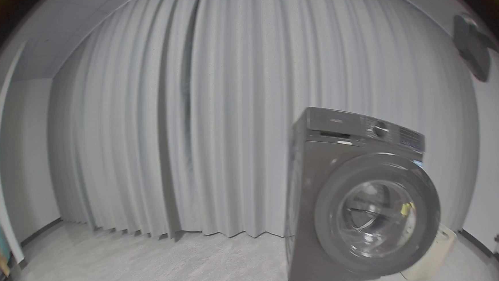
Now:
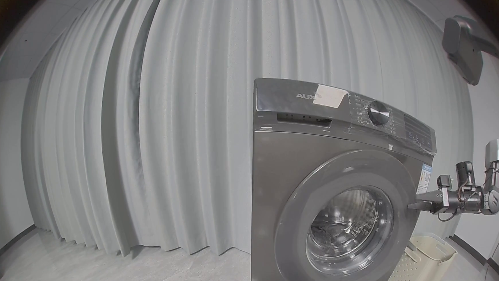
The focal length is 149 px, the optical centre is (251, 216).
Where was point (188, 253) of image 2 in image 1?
[227, 236]
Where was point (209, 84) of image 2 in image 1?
[252, 97]
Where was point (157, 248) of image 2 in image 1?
[199, 233]
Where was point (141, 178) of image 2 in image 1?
[190, 171]
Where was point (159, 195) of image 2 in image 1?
[205, 186]
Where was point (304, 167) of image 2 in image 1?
[333, 163]
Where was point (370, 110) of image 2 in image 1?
[375, 127]
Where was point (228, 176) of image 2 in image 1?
[265, 171]
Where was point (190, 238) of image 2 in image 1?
[230, 223]
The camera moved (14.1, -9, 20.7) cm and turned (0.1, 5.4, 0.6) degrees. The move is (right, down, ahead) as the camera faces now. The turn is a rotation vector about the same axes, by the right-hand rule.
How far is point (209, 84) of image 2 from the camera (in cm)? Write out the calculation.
Match in image 1: (252, 97)
Lens distortion: too large to triangulate
Estimated depth ≈ 60.3 cm
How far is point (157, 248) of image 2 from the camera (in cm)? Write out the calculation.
Match in image 1: (199, 233)
Lens distortion: too large to triangulate
Estimated depth ≈ 105.6 cm
